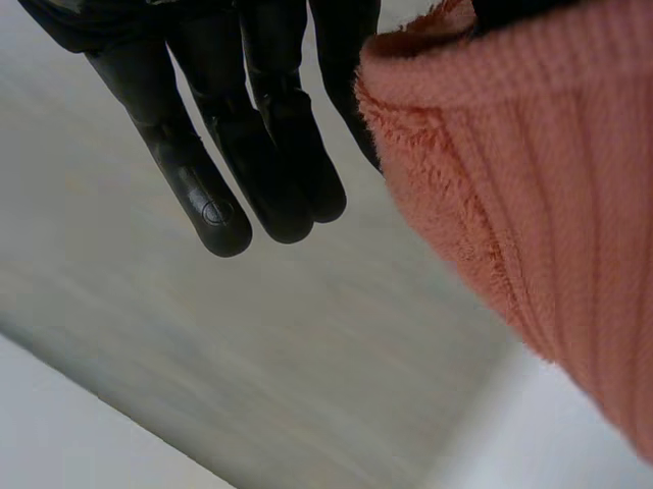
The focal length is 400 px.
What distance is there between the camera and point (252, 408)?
539mm

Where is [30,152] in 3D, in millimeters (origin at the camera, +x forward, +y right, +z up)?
(536, -402, 130)

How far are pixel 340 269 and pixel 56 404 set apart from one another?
39.1cm

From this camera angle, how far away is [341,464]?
0.54 m

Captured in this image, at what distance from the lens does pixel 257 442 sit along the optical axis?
53.9 centimetres

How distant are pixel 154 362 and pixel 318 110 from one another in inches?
16.02

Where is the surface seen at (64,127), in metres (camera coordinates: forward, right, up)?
(0.537, -0.355, 0.163)

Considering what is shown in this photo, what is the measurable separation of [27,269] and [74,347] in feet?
0.41

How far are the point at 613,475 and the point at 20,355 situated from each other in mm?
659

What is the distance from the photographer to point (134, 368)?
0.54 meters

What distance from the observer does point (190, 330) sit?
1.766 ft

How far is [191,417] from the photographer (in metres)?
0.54

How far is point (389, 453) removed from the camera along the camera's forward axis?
0.54 m

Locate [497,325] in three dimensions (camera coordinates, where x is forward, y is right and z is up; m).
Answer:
(0.545, 0.232, -0.106)

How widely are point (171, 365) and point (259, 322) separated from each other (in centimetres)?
13.2

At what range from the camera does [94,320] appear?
0.54 metres

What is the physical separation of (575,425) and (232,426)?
40.5cm

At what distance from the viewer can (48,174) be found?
1.758ft
